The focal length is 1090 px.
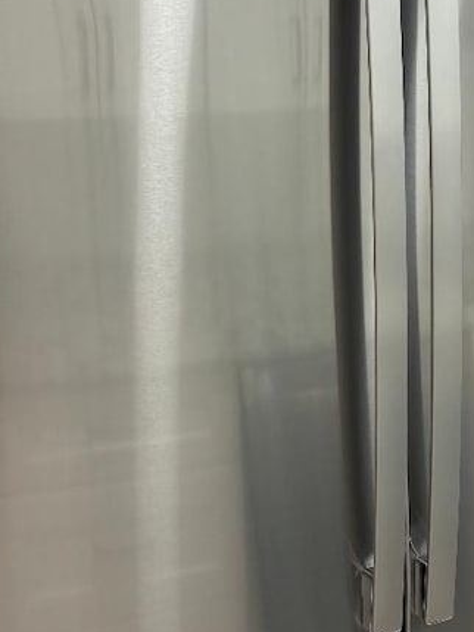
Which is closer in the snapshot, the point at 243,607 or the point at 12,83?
the point at 12,83

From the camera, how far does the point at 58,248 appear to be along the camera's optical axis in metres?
1.02

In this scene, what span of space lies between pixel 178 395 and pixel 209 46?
1.12 ft

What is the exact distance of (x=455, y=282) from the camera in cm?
115

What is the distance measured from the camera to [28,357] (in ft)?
3.38

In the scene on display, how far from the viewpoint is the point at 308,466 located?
1.16m

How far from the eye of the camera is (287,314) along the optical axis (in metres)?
1.11

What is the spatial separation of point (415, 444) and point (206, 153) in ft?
1.33

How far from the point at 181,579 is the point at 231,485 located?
4.2 inches

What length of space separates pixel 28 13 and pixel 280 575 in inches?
24.6

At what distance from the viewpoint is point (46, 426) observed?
3.45ft

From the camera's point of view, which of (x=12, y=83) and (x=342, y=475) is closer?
(x=12, y=83)

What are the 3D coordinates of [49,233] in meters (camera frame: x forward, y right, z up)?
(1.01, -0.17, 0.08)

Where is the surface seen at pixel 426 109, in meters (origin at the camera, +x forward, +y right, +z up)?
(1.10, 0.20, 0.21)

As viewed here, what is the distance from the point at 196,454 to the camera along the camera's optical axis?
1109 millimetres

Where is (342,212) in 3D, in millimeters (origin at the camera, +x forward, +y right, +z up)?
(1104, 107, 105)

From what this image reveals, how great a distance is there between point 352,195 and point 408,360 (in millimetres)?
191

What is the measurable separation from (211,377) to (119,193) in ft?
0.68

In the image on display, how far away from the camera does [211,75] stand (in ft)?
3.37

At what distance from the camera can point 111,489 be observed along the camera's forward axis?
1.09 metres
